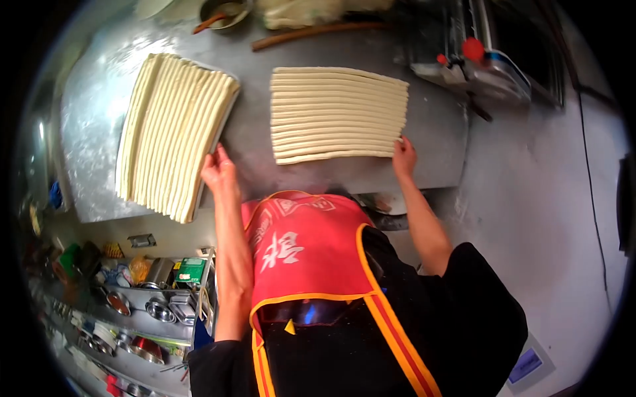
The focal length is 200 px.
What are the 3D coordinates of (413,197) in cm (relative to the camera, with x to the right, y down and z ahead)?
(23.4, -2.0, 49.9)

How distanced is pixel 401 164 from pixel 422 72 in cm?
30.4

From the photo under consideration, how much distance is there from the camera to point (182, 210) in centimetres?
47.2

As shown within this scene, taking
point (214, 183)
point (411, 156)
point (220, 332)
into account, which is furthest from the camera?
point (411, 156)

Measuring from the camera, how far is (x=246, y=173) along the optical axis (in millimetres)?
566

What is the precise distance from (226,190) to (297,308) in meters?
0.294

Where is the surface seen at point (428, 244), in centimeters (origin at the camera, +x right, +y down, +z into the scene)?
(23.9, 9.1, 41.6)

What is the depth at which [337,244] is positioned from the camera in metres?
0.297

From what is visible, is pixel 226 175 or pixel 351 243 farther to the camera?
pixel 226 175

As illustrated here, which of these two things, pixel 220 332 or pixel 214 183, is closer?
pixel 220 332

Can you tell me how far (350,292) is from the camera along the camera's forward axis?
0.211 metres

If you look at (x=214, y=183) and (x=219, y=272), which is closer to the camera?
(x=219, y=272)

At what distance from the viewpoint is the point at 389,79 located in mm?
499

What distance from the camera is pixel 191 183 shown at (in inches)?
17.65

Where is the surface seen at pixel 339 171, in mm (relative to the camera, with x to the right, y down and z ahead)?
(46, -107, 629)

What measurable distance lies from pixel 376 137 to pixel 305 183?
0.855ft

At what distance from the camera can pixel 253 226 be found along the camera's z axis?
475 mm

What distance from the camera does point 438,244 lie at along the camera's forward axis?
40.2 cm

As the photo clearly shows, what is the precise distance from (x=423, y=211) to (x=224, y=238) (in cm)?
46.0

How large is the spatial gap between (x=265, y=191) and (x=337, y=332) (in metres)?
0.495

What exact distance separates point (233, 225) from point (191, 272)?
118.1 centimetres

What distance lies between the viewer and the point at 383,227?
0.950 meters

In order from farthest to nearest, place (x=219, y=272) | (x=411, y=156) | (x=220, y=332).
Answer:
(x=411, y=156)
(x=219, y=272)
(x=220, y=332)
